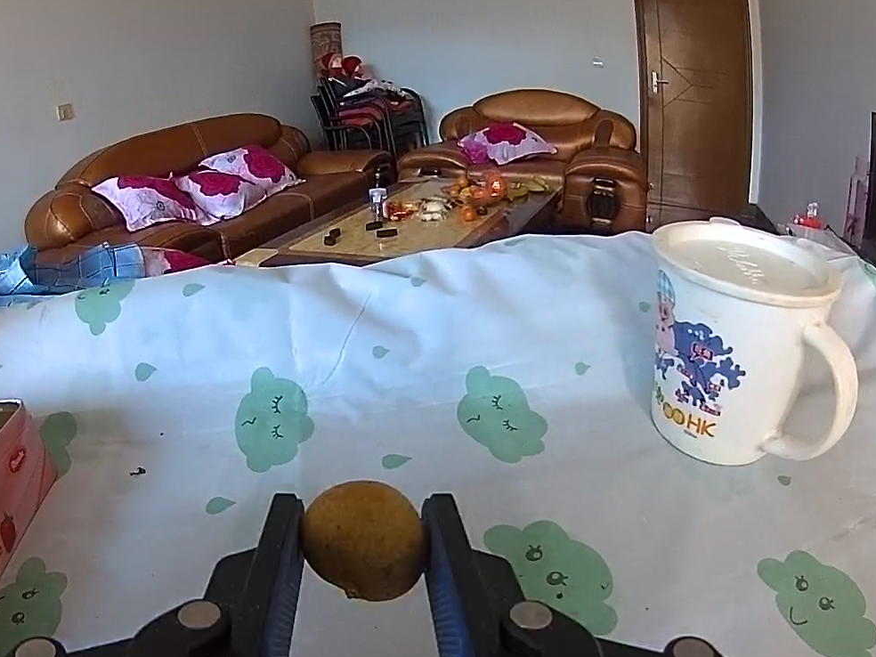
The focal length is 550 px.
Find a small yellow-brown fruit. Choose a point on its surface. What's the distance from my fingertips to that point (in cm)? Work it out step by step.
Where the fingertips would meet: pixel (362, 520), depth ≈ 12.9 cm
Small yellow-brown fruit: pixel (361, 551), depth ≈ 10.3 cm
Ahead = object depth − fingertip depth = 10.3 − 12.9 = -2.6 cm
Right of the fingertips ≈ 0.0 cm
Down from the fingertips ≈ -0.1 cm
Distance = √(ahead² + right² + down²) = √((-2.6)² + 0.0² + (-0.1)²) = 2.6 cm
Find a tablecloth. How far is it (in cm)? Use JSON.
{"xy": [531, 327], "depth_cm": 30.2}
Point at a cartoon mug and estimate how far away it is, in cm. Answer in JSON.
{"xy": [738, 344], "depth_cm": 18.9}
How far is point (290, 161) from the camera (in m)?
3.41
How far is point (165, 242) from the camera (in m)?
2.01
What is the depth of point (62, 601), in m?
0.20
